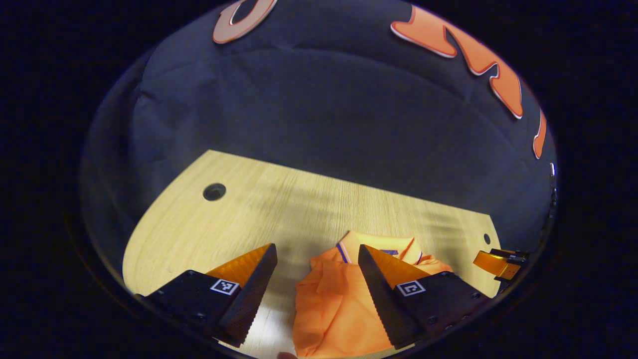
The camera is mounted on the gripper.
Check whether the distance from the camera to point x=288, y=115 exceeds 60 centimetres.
No.
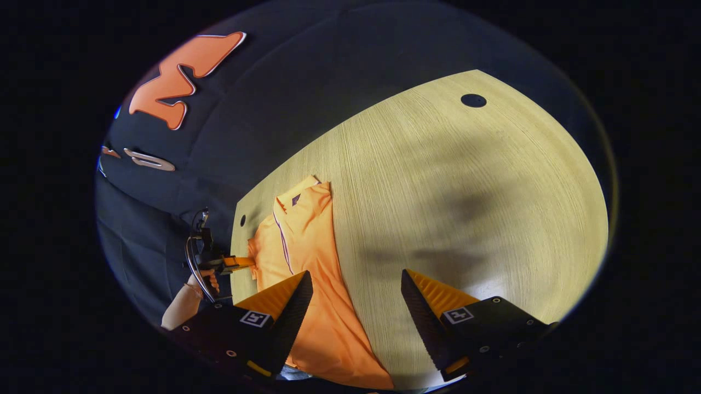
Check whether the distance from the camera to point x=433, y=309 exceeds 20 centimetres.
No.
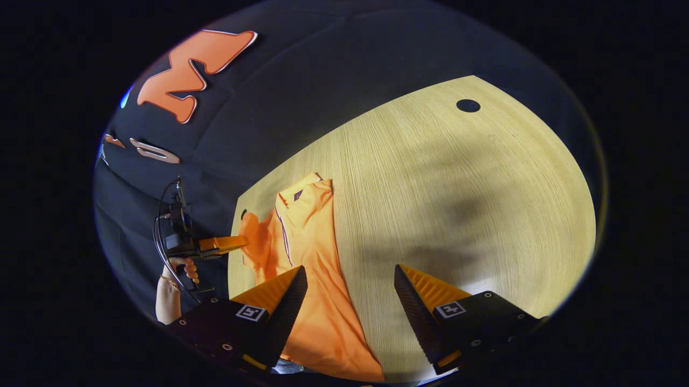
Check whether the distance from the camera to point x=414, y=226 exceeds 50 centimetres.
No.
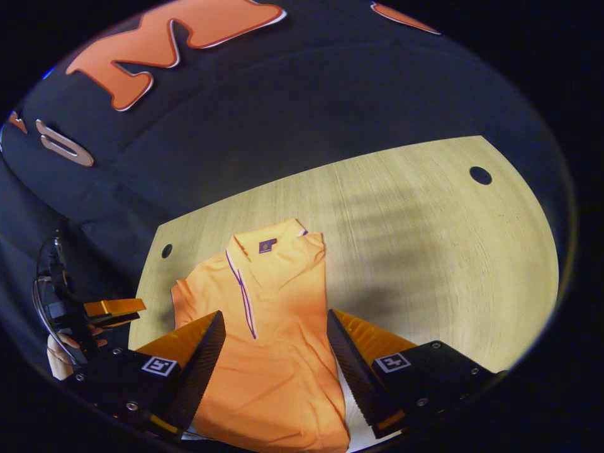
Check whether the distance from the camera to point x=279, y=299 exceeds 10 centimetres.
Yes.
